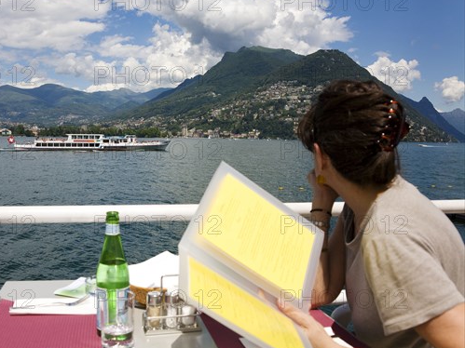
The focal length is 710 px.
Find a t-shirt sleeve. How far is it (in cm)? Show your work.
Location: (406, 280)
Edge pixels: (372, 232), (431, 317)
Size in pixels = √((431 - 372)² + (317 - 232)²) = 103 px
True size ≈ 18.4 cm
Depth = focal length × true size / size in pixels = 710 × 18.4 / 103 = 126.8 cm
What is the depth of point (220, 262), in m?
1.262
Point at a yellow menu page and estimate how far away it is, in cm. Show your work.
Location: (257, 234)
Edge pixels: (211, 198), (305, 272)
Size in pixels = √((305 - 211)² + (272 - 198)²) = 120 px
True size ≈ 22.6 cm
Depth = focal length × true size / size in pixels = 710 × 22.6 / 120 = 133.7 cm
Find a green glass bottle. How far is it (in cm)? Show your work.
Location: (111, 273)
Edge pixels: (99, 334), (116, 212)
Size in pixels = √((116 - 99)² + (334 - 212)²) = 123 px
True size ≈ 25.9 cm
Depth = focal length × true size / size in pixels = 710 × 25.9 / 123 = 149.5 cm
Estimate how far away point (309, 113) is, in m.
1.475
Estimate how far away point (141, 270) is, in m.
1.678
